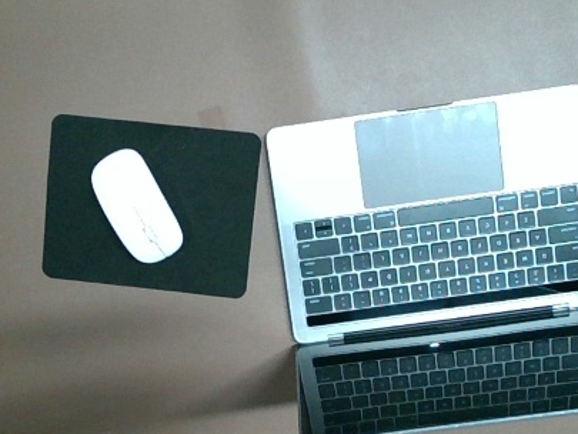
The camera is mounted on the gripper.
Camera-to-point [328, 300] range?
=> It's about 0.539 m away.
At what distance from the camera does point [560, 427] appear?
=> Approximately 0.549 m.
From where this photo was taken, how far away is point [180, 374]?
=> Its depth is about 0.543 m.
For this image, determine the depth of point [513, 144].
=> Somewhere near 0.536 m.
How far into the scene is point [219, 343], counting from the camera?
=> Approximately 0.543 m.
